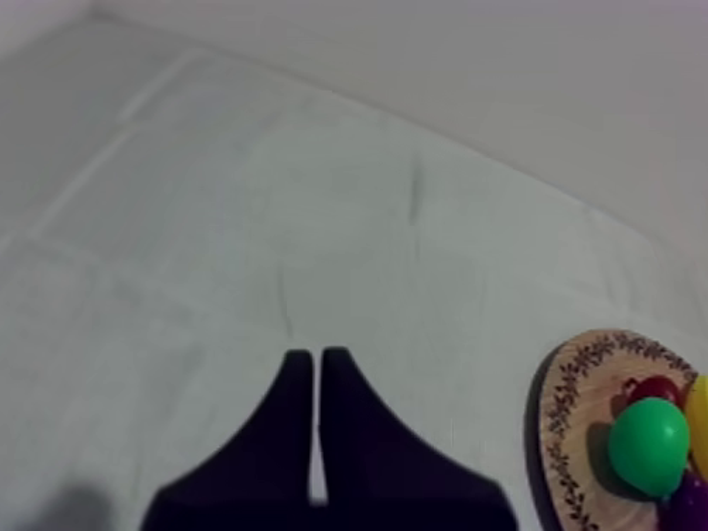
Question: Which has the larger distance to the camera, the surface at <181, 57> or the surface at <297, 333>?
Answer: surface at <181, 57>

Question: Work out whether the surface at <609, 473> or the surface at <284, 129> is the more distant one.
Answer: surface at <284, 129>

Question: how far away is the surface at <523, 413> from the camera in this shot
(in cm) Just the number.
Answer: 38.2

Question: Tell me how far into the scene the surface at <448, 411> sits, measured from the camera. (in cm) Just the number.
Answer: 36.4

